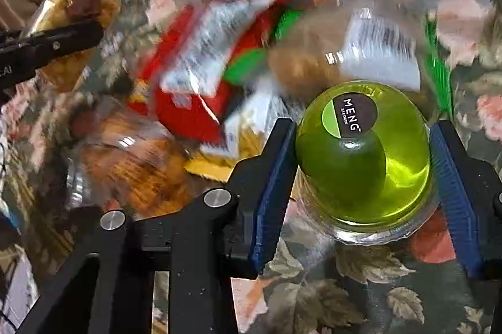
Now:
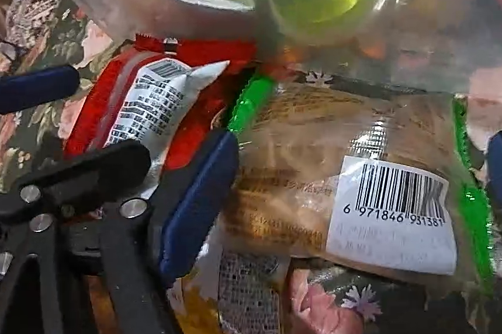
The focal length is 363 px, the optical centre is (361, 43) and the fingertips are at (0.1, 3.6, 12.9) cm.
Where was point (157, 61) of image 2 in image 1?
[221, 5]
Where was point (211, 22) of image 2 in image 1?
out of view
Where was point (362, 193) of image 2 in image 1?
[361, 38]
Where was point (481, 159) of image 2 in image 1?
[447, 51]
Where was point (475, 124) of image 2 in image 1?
[443, 30]
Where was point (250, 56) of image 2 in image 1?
out of view
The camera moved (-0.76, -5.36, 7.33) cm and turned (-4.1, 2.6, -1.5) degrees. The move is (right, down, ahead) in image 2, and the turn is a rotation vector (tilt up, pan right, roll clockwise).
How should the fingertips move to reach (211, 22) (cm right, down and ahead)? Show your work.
Match in image 1: out of view, so can't triangulate
Estimated depth ≈ 14.8 cm
Right of the camera ≈ -6.5 cm
Down from the camera ≈ -0.9 cm
Offset = (right, down, depth) − fingertips = (-6.5, -0.9, 14.8) − (0.1, 3.6, 12.9) = (-6.6, -4.5, 1.9) cm
Would closing now pinch that exact spot? no
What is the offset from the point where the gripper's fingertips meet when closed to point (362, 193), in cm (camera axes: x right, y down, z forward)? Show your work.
Match in image 1: (361, 38)
Lens distortion: small
Without the rotation = (361, 38) rotated by (4.1, -2.6, 1.5) degrees = (345, 12)
Disparity in y = 12 − 193 = -181 px
Pixels from centre = 12 − 43 = -31 px
Depth = (focal length × move down − pixels from centre × move ahead) / disparity = (363 × (-5.36) − (-31) × 7.33) / (-181) = (-1945.68 − (-227.23)) / (-181) = -1718.45 / (-181) = 9.5 cm
Right of the camera ≈ 0.0 cm
Down from the camera ≈ 4.2 cm
Offset = (right, down, depth) − fingertips = (0.0, 4.2, 9.5) − (0.1, 3.6, 12.9) = (-0.1, 0.6, -3.4) cm
Would closing now pinch that exact spot? maybe
